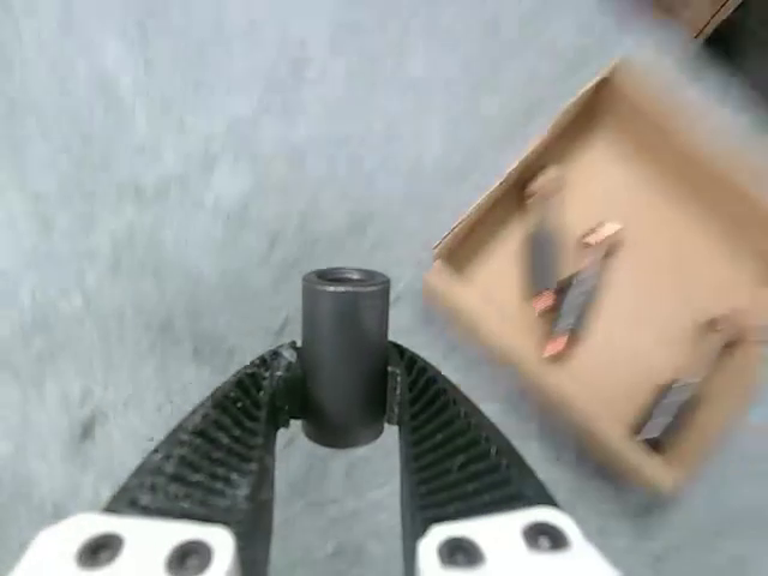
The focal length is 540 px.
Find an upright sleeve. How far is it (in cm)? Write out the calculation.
Position in the image: (345, 348)
Opposite edges: (340, 448), (345, 268)
Span in pixels = sqrt((345 - 340)**2 + (448 - 268)**2) = 180 px
Physical span ~ 4.2 cm
Distance = focal length * physical span / span in pixels = 540 * 4.2 / 180 = 12.6 cm
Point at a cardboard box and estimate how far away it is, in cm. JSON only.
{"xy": [516, 317], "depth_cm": 29.2}
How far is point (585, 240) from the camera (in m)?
0.30
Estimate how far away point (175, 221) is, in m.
0.29
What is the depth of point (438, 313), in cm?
29.1
